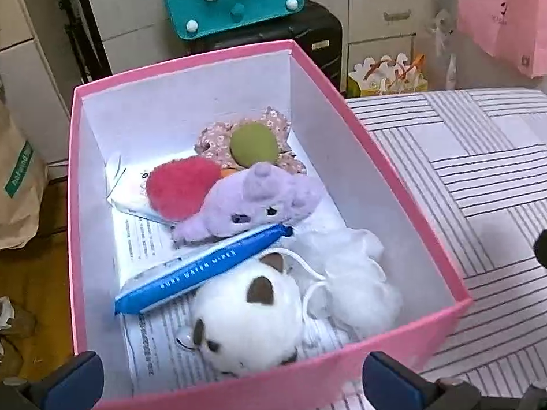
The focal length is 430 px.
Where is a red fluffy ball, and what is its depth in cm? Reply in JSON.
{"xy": [179, 185], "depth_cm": 33.0}
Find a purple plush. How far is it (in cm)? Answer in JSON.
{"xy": [253, 200], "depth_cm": 29.3}
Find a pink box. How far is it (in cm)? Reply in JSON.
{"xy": [284, 395], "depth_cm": 22.4}
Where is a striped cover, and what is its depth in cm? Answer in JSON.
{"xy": [512, 222], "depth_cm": 35.0}
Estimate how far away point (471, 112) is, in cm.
44.6
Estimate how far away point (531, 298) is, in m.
0.303
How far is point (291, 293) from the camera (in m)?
0.271
